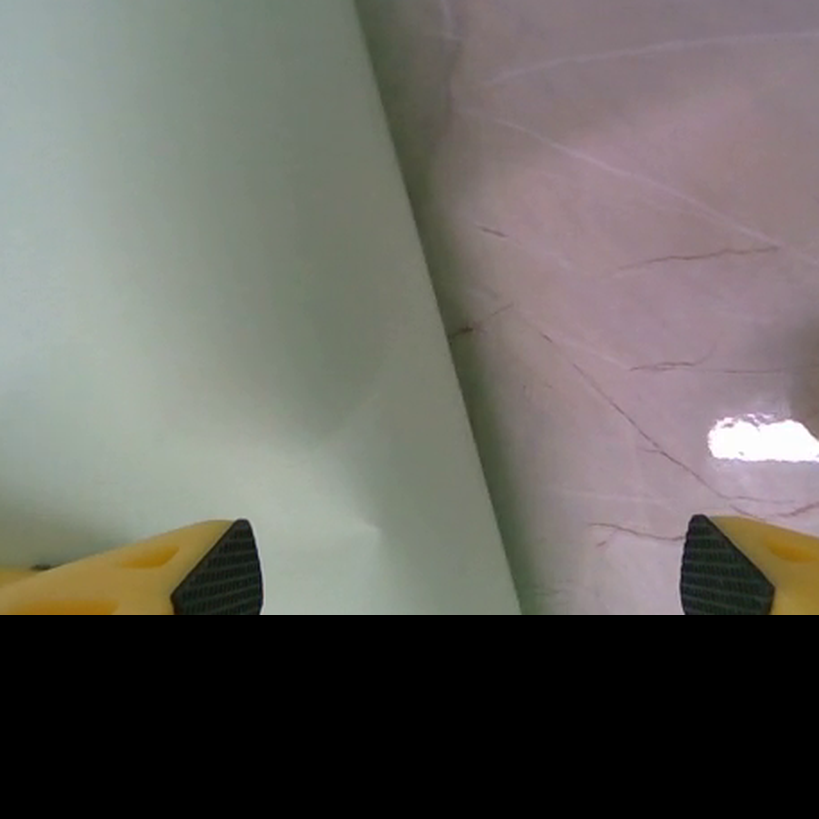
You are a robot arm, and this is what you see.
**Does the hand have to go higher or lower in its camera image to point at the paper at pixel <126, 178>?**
Up

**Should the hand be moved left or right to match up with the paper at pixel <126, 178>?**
Left

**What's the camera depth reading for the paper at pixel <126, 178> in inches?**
3.5in

